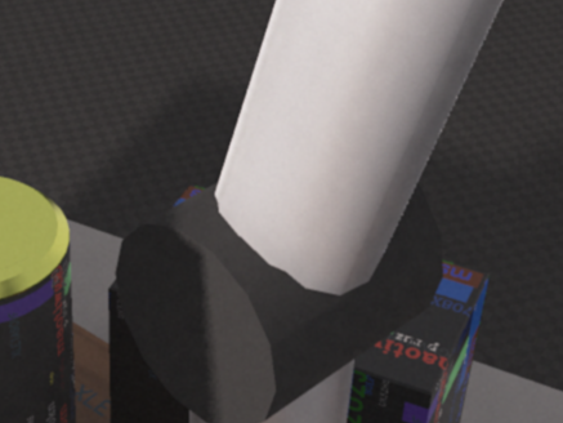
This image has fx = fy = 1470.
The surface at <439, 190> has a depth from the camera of 228 cm.
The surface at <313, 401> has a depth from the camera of 38 cm.
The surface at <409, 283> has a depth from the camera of 38 cm.
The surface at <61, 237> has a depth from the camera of 53 cm.
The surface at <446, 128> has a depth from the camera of 242 cm.
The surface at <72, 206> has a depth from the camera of 219 cm.
